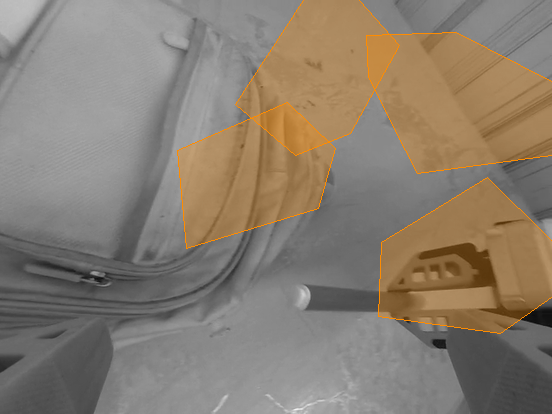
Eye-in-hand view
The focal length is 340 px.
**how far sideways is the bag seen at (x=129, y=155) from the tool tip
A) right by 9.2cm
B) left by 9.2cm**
B

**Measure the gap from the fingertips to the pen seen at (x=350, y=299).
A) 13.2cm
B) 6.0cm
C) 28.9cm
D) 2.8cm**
A

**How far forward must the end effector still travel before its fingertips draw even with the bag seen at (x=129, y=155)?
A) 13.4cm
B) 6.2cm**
A

